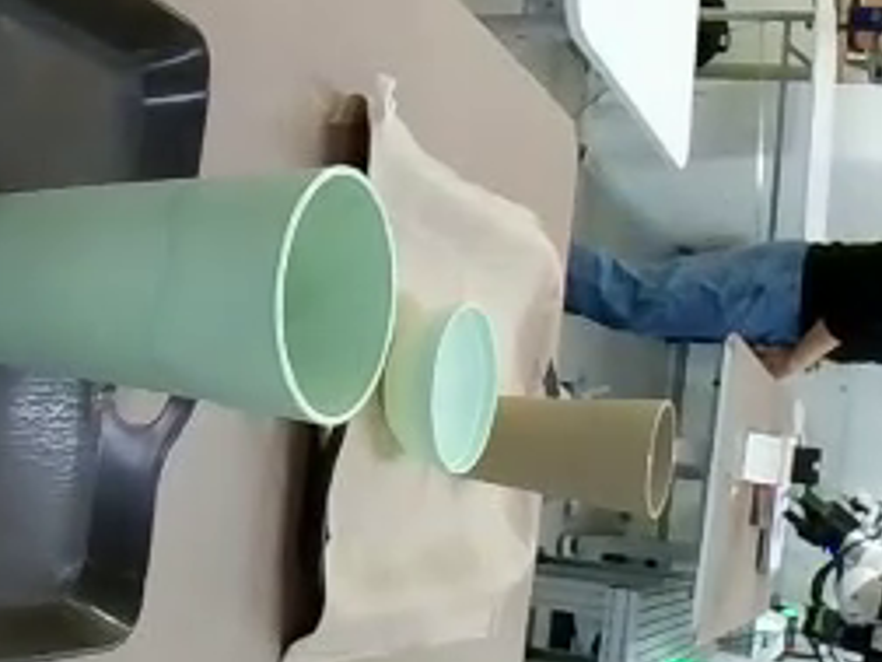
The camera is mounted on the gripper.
After turning this image 90 degrees to the right, is the tall brown-tan handleless cup in the top or bottom half?
bottom
If the camera turned toward the tall brown-tan handleless cup and badly overshot, from which edge of the view would the tall brown-tan handleless cup leave, left or right?
left
